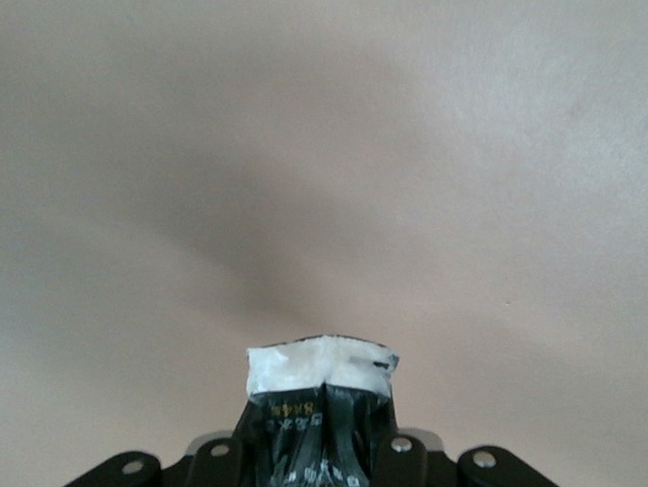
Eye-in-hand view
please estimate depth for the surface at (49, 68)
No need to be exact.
I'd say 0.26 meters.
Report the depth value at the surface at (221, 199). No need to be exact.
The surface at (221, 199) sits about 0.27 meters away.
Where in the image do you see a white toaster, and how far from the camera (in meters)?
This photo doesn't show any white toaster.
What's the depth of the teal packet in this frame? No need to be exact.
The camera can't see the teal packet from here.
